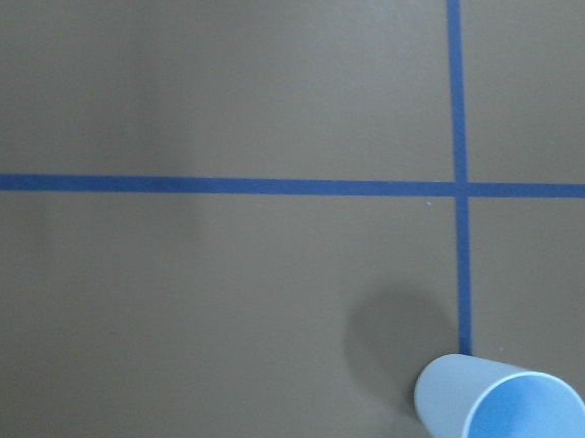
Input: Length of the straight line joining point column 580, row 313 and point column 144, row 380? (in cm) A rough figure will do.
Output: 34 cm
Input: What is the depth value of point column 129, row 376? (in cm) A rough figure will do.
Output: 32 cm
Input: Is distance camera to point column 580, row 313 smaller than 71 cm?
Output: yes
